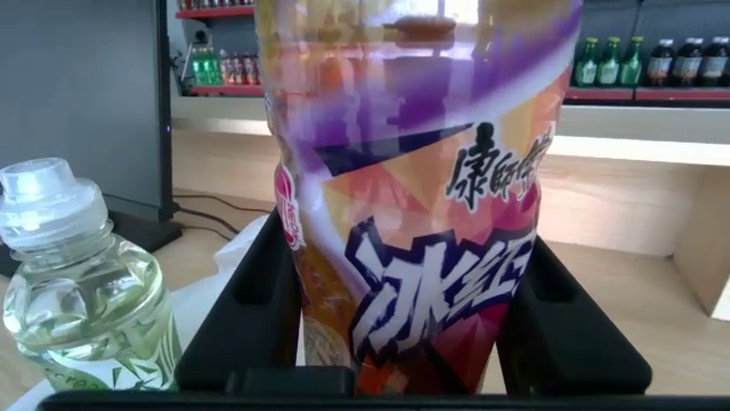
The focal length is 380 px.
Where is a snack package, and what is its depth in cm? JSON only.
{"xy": [416, 85], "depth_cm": 5.7}
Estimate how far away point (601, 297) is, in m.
0.40
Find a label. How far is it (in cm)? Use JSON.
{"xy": [132, 371], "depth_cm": 18.4}
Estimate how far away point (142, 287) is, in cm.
18.3
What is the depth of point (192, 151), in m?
0.65
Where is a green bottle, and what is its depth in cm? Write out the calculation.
Position in the image: (630, 75)
Endpoints: (628, 86), (635, 37)
Apparent size = √((635 - 628)² + (86 - 37)²) = 49 px
Real size ≈ 20.1 cm
Distance from the camera = focal length × real size / apparent size = 380 × 20.1 / 49 = 155.9 cm
